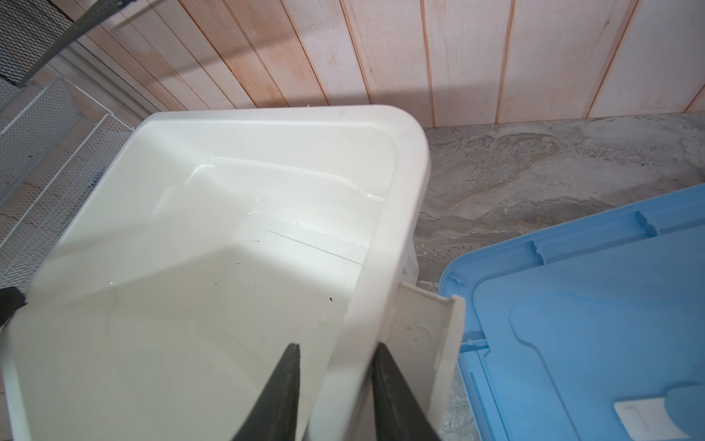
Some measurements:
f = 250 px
<question>Swinging the camera left or right: which one points it more at the white bin seen at (233,245)?</question>
<answer>left</answer>
<question>From the camera's view, does the blue lid seen at (584,296) add to the count of things on the gripper's right side?</question>
<answer>yes</answer>
